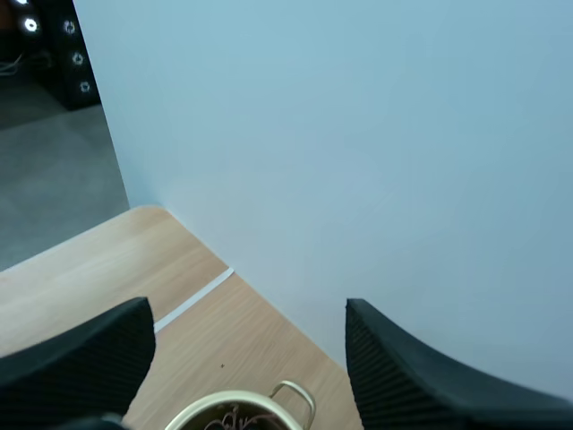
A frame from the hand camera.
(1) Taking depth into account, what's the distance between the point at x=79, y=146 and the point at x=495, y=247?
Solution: 240.9 cm
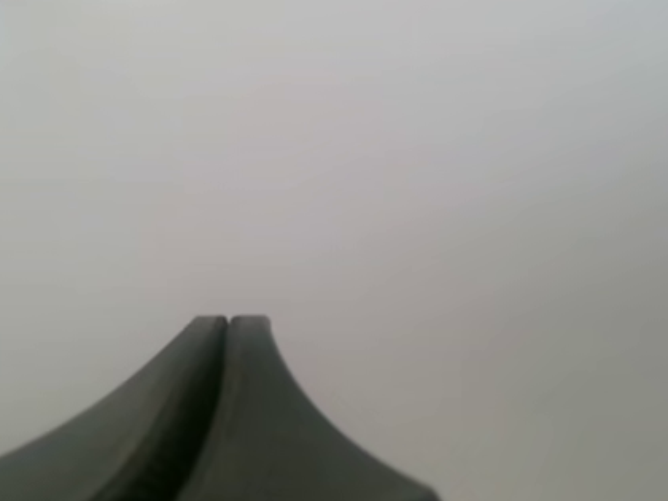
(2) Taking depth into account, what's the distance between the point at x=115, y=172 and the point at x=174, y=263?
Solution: 9.0 cm
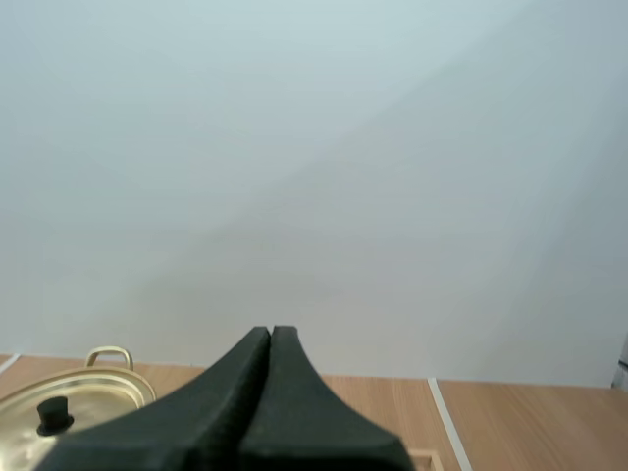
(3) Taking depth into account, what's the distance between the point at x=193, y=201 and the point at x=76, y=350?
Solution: 30.4 cm
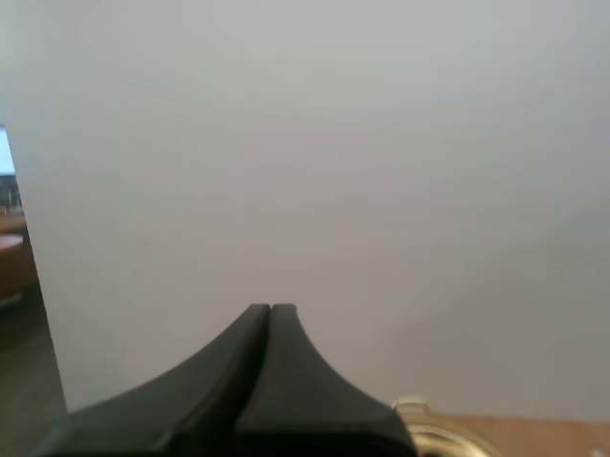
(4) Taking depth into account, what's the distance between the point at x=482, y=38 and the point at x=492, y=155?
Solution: 13.6 cm
